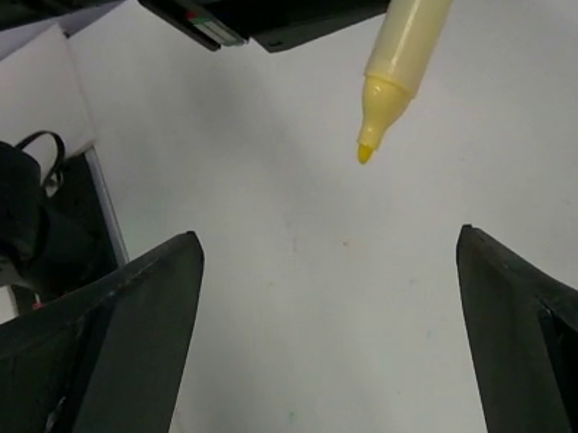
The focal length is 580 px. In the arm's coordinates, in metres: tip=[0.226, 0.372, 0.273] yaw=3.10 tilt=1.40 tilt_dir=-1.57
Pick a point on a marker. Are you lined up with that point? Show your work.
Marker: pixel (418, 10)
Spot straight below the gripper: (453, 390)
Offset right in the picture ~ 0.030 m (as if seen from straight overhead; perspective puts the point's pixel left of the landing spot)
Offset up in the picture ~ 0.064 m
Picture right, in the arm's axes = (cos(yaw), sin(yaw)) = (cos(3.10), sin(3.10)) = (-0.999, 0.042)
Picture up, in the arm's axes = (-sin(yaw), cos(yaw)) = (-0.042, -0.999)
Move = offset right * picture right + offset up * picture up = 0.030 * (-0.999, 0.042) + 0.064 * (-0.042, -0.999) = (-0.033, -0.063) m
Goal = tip + move = (0.226, 0.372) + (-0.033, -0.063) = (0.193, 0.309) m
Distance to move = sqrt((-0.033)**2 + (-0.063)**2) = 0.071 m
Lined up (within 0.02 m)? 0.071 >= 0.02, so no
